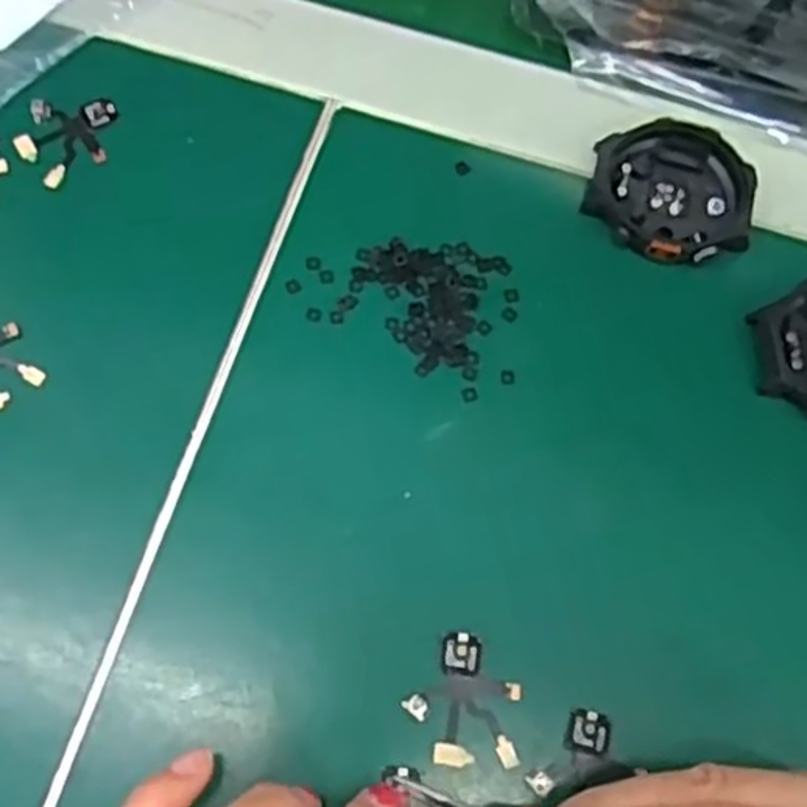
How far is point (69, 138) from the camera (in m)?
0.324
